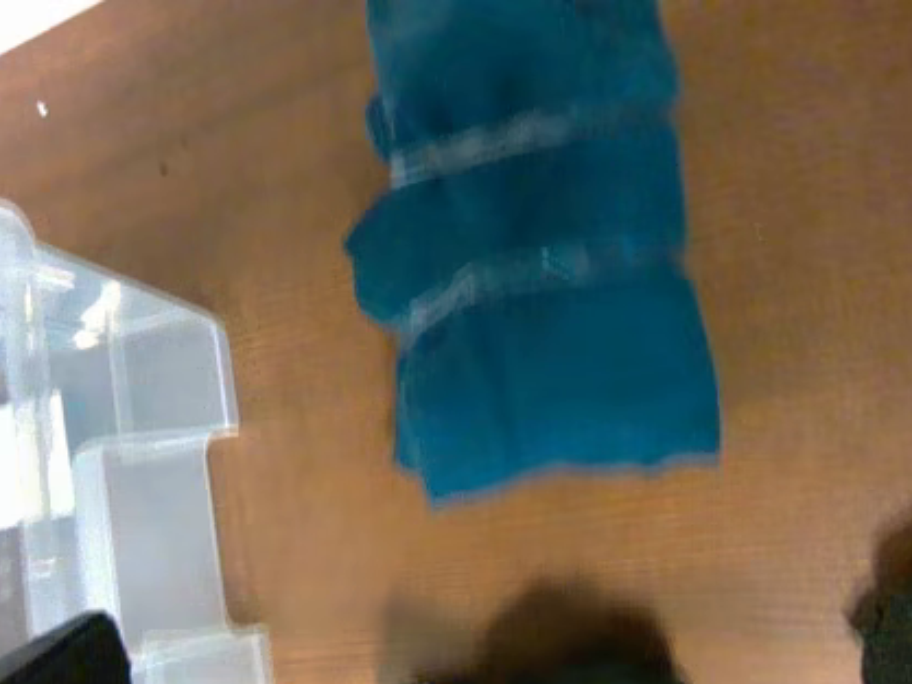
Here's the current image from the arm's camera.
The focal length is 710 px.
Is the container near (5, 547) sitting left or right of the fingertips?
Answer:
left
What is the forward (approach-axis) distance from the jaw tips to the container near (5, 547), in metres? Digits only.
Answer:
0.277
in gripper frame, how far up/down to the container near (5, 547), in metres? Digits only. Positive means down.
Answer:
0.194
